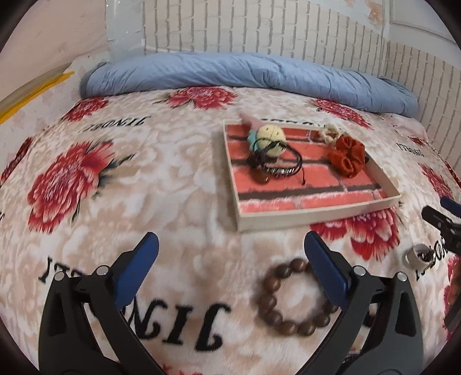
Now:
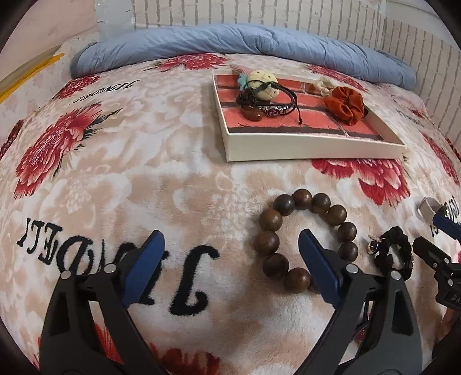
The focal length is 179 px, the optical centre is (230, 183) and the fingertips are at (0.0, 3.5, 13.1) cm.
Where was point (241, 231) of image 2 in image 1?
[248, 291]
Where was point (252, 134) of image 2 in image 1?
[260, 210]
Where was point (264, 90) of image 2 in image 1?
[272, 149]
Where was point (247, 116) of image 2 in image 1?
[255, 178]
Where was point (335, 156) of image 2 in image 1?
[332, 218]
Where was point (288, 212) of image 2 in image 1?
[286, 276]
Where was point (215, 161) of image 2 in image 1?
[227, 230]
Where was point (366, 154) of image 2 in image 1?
[361, 212]
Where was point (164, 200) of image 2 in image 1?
[185, 265]
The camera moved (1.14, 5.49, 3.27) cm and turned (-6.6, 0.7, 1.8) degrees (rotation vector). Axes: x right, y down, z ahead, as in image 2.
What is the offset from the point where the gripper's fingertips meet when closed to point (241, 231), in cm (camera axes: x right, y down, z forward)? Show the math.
Same point in image 1: (248, 291)
Lens distortion: too large to triangulate
Depth ≈ 14.1 cm
Right of the camera = (x - centre x) × depth / focal length = (241 - 230) × 14.1 / 179 = 0.9 cm
Down from the camera = (y - centre y) × depth / focal length = (231 - 183) × 14.1 / 179 = 3.8 cm
Offset = (right, down, depth) - fingertips = (0.9, 3.8, 14.1) - (0.0, 3.5, 13.1) = (0.9, 0.3, 1.0) cm
Would the fingertips close on that exact spot? maybe
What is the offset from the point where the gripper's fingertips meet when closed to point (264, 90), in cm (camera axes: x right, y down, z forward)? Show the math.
Same point in image 1: (272, 149)
Lens distortion: too large to triangulate
Depth ≈ 25.7 cm
Right of the camera ≈ 5.6 cm
Down from the camera ≈ -15.1 cm
Offset = (right, down, depth) - fingertips = (5.6, -15.1, 25.7) - (0.0, 3.5, 13.1) = (5.6, -18.6, 12.6) cm
Would the fingertips close on that exact spot? no
